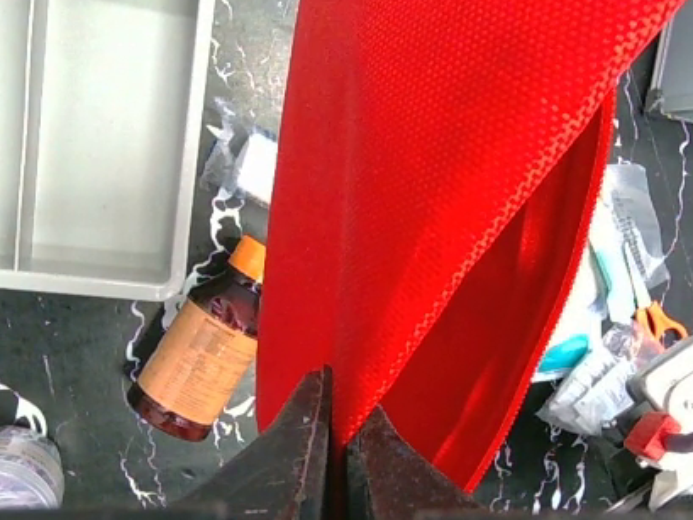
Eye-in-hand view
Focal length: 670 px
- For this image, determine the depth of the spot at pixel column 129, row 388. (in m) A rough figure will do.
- roughly 0.32 m
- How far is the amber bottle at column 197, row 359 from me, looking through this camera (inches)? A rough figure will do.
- roughly 12 in
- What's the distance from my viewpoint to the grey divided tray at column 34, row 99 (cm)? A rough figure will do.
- roughly 30 cm
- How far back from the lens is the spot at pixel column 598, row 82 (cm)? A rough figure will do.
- roughly 8 cm
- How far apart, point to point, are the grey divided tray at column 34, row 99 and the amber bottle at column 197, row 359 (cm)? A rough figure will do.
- roughly 14 cm
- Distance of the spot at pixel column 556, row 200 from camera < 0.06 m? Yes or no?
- no
